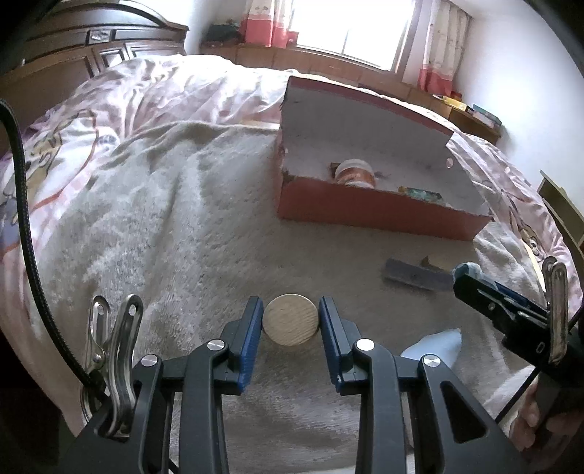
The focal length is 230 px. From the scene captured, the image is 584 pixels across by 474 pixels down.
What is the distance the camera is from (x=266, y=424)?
103mm

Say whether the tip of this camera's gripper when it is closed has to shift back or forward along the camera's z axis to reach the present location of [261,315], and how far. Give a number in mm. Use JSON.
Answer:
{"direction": "back", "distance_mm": 20}

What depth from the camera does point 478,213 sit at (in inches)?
9.08

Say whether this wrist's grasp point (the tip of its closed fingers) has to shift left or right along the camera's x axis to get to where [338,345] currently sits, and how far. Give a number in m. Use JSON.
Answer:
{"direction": "right", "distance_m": 0.018}

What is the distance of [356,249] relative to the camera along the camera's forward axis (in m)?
0.195

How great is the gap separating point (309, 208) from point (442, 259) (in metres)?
0.163

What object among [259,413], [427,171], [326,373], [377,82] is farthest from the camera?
[377,82]

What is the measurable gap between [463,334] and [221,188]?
0.927 ft

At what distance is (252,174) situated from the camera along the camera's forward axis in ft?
0.760

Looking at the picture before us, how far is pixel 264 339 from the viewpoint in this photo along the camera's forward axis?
13.6 centimetres

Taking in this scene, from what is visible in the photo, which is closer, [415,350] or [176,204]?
[415,350]

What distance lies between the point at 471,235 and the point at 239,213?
0.951 feet

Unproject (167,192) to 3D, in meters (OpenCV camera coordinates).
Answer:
(-0.121, -0.051, 0.189)

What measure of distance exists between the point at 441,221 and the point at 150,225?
0.933 ft

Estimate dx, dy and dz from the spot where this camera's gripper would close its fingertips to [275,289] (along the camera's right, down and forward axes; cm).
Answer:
(-1.2, -0.3, 2.9)

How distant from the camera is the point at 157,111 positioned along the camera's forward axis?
13.74 inches

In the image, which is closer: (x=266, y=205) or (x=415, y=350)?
(x=415, y=350)

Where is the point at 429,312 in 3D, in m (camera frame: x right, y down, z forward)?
(0.123, 0.060, 0.168)

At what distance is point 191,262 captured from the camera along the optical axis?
0.507ft

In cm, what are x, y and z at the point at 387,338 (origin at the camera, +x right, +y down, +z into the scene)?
(7.3, 7.1, 15.0)

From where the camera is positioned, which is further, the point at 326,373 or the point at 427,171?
the point at 427,171

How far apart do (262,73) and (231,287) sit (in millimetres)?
650

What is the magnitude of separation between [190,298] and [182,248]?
0.138ft

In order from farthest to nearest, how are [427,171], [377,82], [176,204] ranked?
[377,82] > [427,171] > [176,204]

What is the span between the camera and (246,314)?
0.101m

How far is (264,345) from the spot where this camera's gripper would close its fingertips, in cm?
3.5

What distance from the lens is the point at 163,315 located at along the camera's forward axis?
12.3 centimetres
